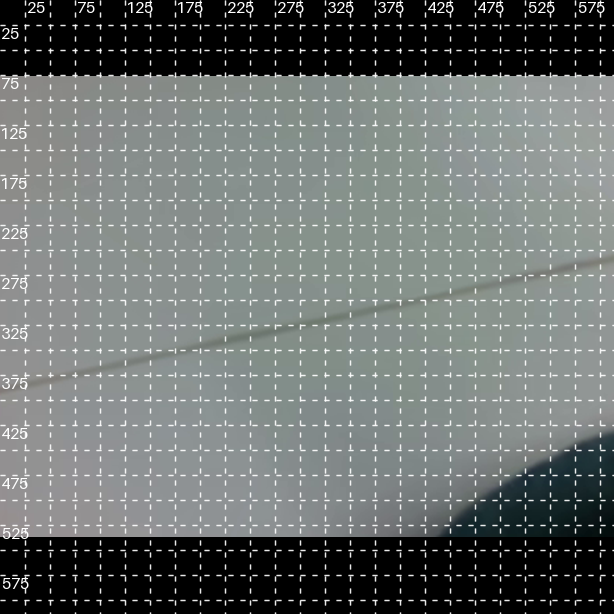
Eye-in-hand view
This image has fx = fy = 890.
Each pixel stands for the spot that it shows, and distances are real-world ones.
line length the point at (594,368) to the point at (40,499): 9.1 in.
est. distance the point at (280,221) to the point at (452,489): 6.8 in.
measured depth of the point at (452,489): 12.8 in.
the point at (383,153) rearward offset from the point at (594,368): 4.9 in.
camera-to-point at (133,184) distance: 18.0 in.
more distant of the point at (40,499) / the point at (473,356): The point at (473,356).
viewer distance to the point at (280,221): 17.6 in.
